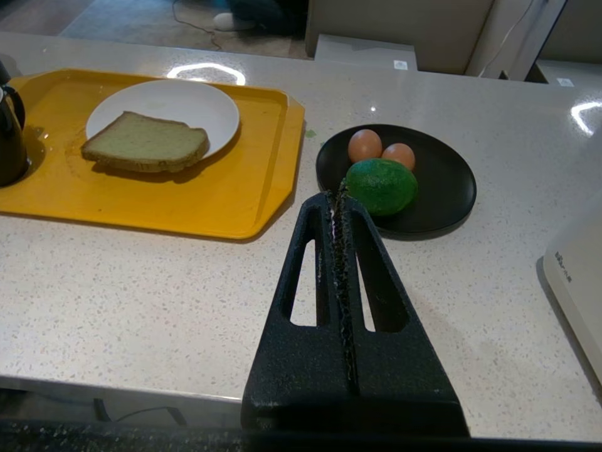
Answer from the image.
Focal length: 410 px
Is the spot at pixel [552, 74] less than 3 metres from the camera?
yes
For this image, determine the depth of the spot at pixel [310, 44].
Looks like 2.12 metres.
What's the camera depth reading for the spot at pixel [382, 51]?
Approximately 1.99 metres.
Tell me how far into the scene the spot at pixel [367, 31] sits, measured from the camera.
The spot at pixel [367, 31] sits about 2.04 metres away.
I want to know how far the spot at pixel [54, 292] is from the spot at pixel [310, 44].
Roughly 2.03 metres in a straight line.
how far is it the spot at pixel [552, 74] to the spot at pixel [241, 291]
Roughly 2.24 metres in a straight line.
